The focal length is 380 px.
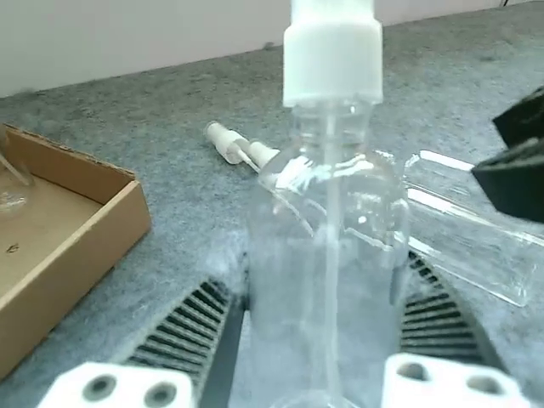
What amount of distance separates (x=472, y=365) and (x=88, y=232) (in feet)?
0.626

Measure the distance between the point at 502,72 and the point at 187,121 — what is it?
0.343 m

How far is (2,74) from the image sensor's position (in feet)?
1.231

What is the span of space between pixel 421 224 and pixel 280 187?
19.6 cm

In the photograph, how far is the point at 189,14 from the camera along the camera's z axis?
1.344 feet

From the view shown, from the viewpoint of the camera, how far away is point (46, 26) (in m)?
0.365

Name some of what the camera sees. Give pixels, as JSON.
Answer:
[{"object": "cardboard box", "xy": [77, 230]}, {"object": "clear bottle", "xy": [327, 246]}]

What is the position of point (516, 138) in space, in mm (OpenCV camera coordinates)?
(67, -18, 105)

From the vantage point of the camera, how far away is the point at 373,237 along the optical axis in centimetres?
9.4

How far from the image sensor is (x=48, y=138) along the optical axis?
1.107 ft

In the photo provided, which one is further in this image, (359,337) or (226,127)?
(226,127)

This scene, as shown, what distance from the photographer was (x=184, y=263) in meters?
0.241

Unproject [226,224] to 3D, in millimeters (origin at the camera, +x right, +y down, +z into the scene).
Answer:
(-31, 15, 264)

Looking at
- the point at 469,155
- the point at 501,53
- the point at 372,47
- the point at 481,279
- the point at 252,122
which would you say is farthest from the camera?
the point at 501,53

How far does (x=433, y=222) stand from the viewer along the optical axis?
26.5cm

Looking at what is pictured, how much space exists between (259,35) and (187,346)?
43.4cm

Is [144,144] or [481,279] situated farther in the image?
[144,144]

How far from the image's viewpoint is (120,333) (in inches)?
8.21
